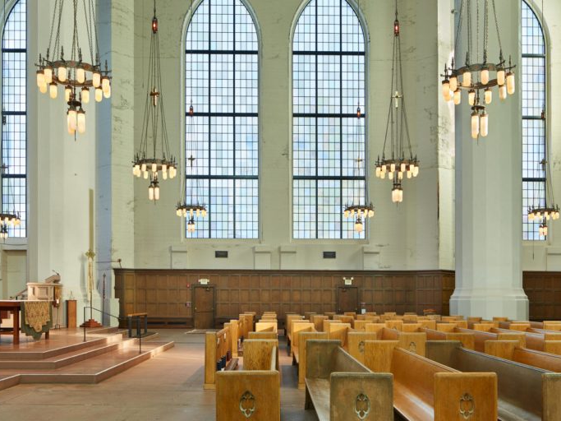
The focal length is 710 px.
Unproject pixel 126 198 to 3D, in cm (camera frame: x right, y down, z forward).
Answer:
(-528, -41, 2431)

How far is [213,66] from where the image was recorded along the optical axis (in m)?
26.2

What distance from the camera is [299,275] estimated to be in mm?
25315

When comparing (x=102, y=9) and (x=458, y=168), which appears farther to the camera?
(x=102, y=9)

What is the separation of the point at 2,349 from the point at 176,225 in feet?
46.2

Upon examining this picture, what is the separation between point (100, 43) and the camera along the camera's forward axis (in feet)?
77.9

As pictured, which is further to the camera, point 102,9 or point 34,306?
point 102,9

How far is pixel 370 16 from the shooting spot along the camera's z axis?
2617cm

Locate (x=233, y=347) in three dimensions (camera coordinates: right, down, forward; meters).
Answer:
(-0.78, 2.27, 11.83)

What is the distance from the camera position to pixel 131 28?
81.1ft

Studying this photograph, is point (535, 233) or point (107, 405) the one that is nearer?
point (107, 405)

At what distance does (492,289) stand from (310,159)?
10.5m

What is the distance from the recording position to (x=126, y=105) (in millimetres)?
24422

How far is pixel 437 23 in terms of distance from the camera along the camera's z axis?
2477 cm

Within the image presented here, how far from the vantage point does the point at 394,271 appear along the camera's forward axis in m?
25.3

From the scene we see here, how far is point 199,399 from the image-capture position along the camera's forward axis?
8.22 m

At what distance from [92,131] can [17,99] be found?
724cm

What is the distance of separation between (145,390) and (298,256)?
1655 cm

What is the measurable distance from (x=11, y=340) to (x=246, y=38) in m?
16.1

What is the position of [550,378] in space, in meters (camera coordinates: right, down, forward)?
(1.54, 0.96, 4.07)

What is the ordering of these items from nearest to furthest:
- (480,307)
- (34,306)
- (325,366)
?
(325,366) < (34,306) < (480,307)

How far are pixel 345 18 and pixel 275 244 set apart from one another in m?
8.81

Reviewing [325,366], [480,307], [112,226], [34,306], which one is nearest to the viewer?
[325,366]
